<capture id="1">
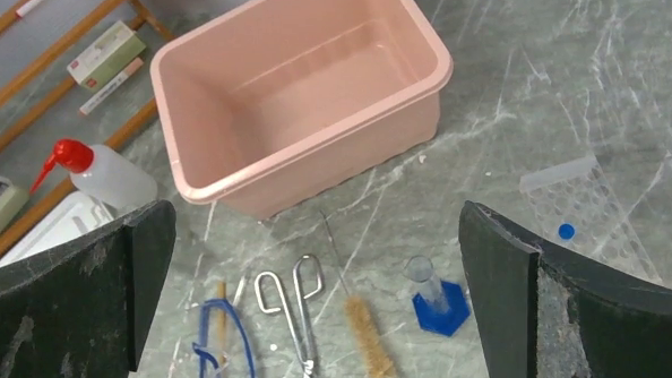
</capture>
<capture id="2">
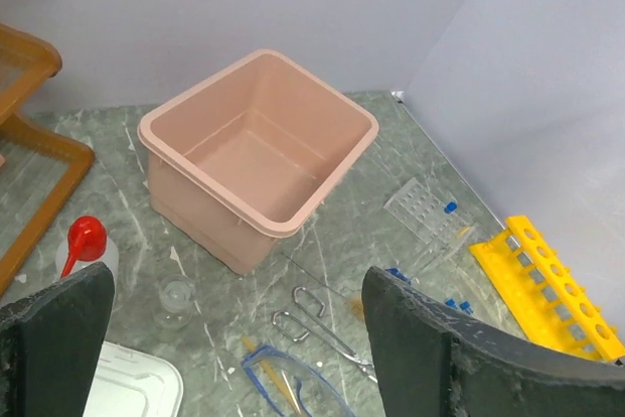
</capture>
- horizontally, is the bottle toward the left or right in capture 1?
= left
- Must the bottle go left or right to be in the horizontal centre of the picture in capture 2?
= right
